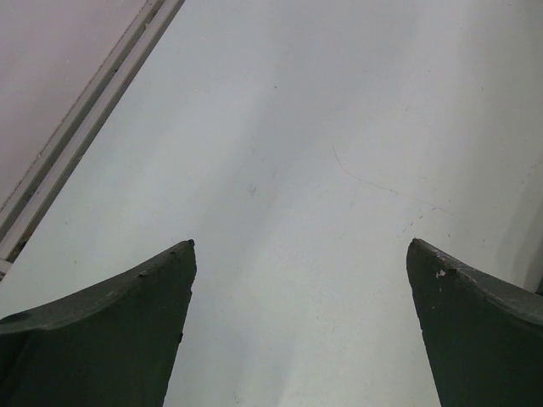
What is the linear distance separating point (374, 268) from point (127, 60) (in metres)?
0.37

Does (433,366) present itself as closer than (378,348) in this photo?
Yes

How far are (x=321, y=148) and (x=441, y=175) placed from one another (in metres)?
0.15

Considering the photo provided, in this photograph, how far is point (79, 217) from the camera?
0.37m

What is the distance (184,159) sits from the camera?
0.40 meters

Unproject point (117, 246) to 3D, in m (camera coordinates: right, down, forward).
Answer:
(-0.149, 0.042, 0.370)

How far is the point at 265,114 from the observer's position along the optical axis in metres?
0.42

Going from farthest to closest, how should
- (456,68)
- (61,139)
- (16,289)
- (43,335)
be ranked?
(456,68), (61,139), (16,289), (43,335)

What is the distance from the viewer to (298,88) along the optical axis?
0.43 metres

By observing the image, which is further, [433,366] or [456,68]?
[456,68]

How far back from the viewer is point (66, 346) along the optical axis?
73 millimetres

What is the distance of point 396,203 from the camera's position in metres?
0.40

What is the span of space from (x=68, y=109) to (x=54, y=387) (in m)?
0.43

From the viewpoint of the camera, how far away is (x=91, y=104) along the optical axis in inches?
17.34

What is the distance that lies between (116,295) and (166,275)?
28 mm

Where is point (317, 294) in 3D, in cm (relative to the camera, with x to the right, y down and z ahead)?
(4.8, 9.3, 37.1)

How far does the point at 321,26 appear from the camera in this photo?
45.1 centimetres

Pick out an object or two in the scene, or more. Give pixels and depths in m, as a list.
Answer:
- wall rail [86,127]: 0.418 m
